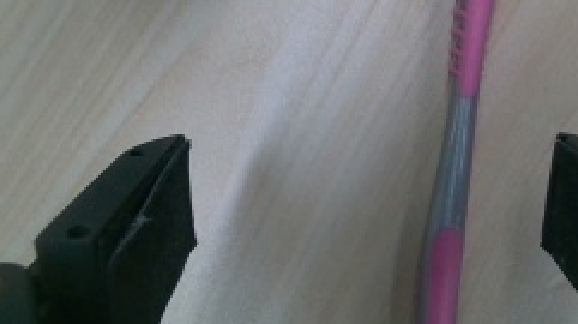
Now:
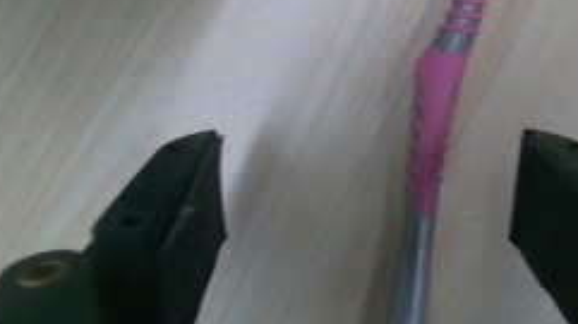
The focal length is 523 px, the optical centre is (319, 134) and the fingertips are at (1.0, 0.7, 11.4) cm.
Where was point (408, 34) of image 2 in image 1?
out of view
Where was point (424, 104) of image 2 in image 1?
out of view
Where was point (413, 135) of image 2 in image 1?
[457, 24]
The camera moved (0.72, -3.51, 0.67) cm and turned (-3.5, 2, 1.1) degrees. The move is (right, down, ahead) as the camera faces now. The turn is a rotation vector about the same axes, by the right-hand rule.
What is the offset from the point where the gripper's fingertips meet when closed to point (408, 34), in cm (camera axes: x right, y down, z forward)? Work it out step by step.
Same point in image 1: out of view, so can't triangulate
Depth: about 12.9 cm
Right of the camera = (x - centre x) * depth / focal length = (408 - 319) * 12.9 / 523 = 2.2 cm
Down from the camera = (y - centre y) * depth / focal length = (34 - 134) * 12.9 / 523 = -2.5 cm
Offset = (right, down, depth) - fingertips = (2.2, -2.5, 12.9) - (1.0, 0.7, 11.4) = (1.2, -3.2, 1.5) cm
Between the fingers? no
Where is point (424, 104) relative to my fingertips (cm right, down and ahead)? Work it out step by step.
Same point in image 1: out of view, so can't triangulate
Depth: about 11.7 cm
Right of the camera = (x - centre x) * depth / focal length = (424 - 319) * 11.7 / 523 = 2.3 cm
Down from the camera = (y - centre y) * depth / focal length = (104 - 134) * 11.7 / 523 = -0.7 cm
Offset = (right, down, depth) - fingertips = (2.3, -0.7, 11.7) - (1.0, 0.7, 11.4) = (1.3, -1.4, 0.3) cm
Between the fingers? maybe
